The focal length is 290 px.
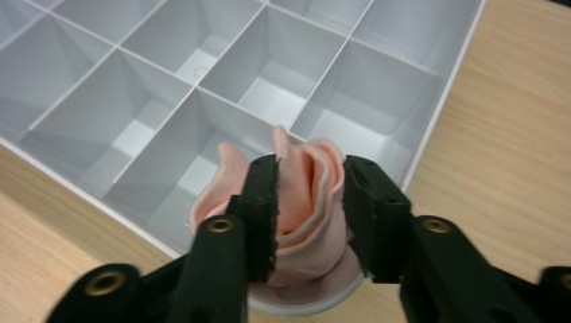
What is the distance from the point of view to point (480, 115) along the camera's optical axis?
9.24 inches

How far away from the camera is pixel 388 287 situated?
183mm

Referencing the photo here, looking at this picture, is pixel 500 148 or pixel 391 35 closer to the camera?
pixel 500 148

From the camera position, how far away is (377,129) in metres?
0.225

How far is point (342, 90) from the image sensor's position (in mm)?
226

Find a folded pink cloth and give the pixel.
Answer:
[306,202]

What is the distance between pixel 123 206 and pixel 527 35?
1.188 feet

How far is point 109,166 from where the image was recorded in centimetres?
21.0

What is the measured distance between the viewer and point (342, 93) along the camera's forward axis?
22.8 centimetres

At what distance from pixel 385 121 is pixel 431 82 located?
0.051 m

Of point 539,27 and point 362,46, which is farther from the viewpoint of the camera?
point 539,27

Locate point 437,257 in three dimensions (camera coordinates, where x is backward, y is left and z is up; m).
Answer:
(-0.057, -0.030, -0.019)

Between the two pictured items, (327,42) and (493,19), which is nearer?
(327,42)

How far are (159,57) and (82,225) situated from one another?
0.131m

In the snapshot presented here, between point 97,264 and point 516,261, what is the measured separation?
273 millimetres

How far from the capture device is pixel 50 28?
0.199m

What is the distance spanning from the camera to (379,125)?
0.737 feet

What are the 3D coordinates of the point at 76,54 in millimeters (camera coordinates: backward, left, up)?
(-221, 159, 82)
